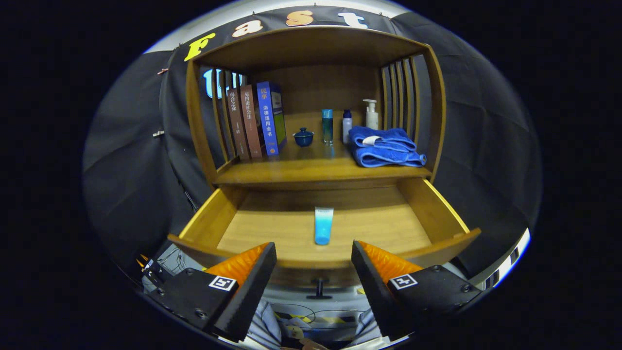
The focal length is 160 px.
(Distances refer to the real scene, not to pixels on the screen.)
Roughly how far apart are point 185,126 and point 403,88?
1.25 meters

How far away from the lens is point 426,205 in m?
0.30

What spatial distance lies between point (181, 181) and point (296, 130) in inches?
44.66

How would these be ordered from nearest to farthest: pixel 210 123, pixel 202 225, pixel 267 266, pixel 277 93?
pixel 267 266 < pixel 202 225 < pixel 277 93 < pixel 210 123

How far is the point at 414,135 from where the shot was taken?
1.209 feet

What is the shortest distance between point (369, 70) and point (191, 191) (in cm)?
155.3

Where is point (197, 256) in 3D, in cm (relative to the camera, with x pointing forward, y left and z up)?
(18.4, 19.9, -14.7)

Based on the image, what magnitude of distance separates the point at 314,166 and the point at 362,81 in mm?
449

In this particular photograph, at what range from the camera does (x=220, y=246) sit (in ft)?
0.98

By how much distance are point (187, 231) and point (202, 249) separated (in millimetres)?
86

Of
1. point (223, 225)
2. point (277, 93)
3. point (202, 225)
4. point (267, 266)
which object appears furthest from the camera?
point (277, 93)

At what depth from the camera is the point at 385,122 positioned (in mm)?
537

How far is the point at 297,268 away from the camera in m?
0.15

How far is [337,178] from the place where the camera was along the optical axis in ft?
1.06

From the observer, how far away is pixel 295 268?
15.6cm

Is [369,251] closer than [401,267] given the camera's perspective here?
No

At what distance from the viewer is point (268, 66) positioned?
412 mm

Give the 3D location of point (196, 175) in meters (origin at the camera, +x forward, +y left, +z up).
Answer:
(1.008, 0.932, 0.057)

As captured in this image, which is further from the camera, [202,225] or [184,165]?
[184,165]

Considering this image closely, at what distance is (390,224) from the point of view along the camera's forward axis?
33.4 centimetres

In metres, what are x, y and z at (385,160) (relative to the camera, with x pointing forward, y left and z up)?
(0.336, -0.163, 0.056)

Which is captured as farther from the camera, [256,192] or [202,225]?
[256,192]

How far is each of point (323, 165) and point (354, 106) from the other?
13.71 inches
